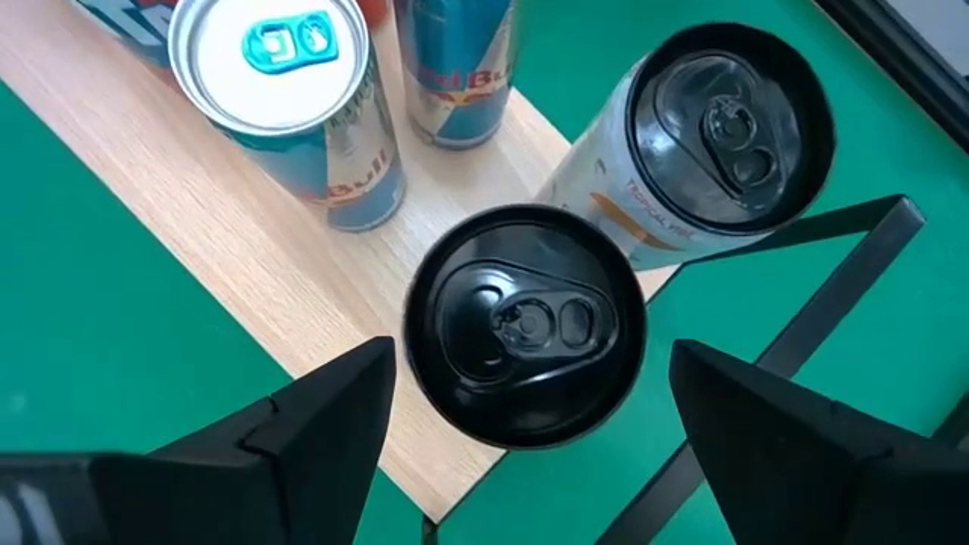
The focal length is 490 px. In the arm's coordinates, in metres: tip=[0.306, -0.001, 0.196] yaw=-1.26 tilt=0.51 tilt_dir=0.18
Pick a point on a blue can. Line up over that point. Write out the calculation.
Blue can: at (456, 32)
Where the gripper would land: (530, 358)
Offset right in the picture: about -0.019 m
Offset up in the picture: about 0.107 m
Picture right, in the arm's axes = (cos(yaw), sin(yaw)) = (cos(-1.26), sin(-1.26)) = (0.306, -0.952)
Picture up, in the arm's axes = (-sin(yaw), cos(yaw)) = (0.952, 0.306)
Move = offset right * picture right + offset up * picture up = -0.019 * (0.306, -0.952) + 0.107 * (0.952, 0.306) = (0.096, 0.051) m
Goal = tip + move = (0.306, -0.001) + (0.096, 0.051) = (0.402, 0.050) m
Length of the move = sqrt(0.096^2 + 0.051^2) = 0.109 m
Lined up before the move (within 0.02 m)? 0.109 >= 0.02, so no
